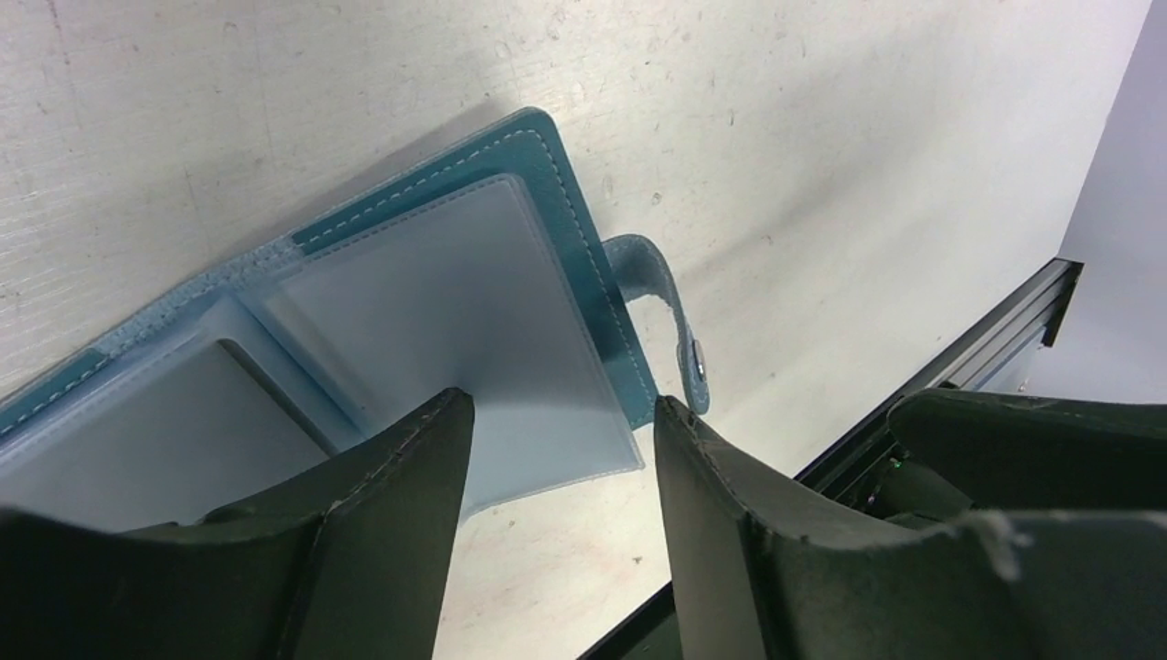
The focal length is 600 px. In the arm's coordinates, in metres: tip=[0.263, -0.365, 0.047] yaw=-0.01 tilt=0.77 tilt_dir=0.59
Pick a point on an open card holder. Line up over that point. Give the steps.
Open card holder: pixel (454, 261)
Spot straight below the gripper: (538, 388)
Error right in the picture ≈ -0.017 m
Error up in the picture ≈ 0.037 m
Picture right, in the arm's axes = (cos(yaw), sin(yaw)) = (cos(-0.01), sin(-0.01)) = (1.000, -0.010)
Picture up, in the arm's axes = (-sin(yaw), cos(yaw)) = (0.010, 1.000)
Move = error right * picture right + error up * picture up = -0.017 * (1.000, -0.010) + 0.037 * (0.010, 1.000) = (-0.017, 0.037) m
New position = tip + move = (0.263, -0.365) + (-0.017, 0.037) = (0.246, -0.328) m
Length of the move = sqrt((-0.017)^2 + 0.037^2) = 0.041 m
Lined up before the move (within 0.02 m)? 0.041 >= 0.02, so no
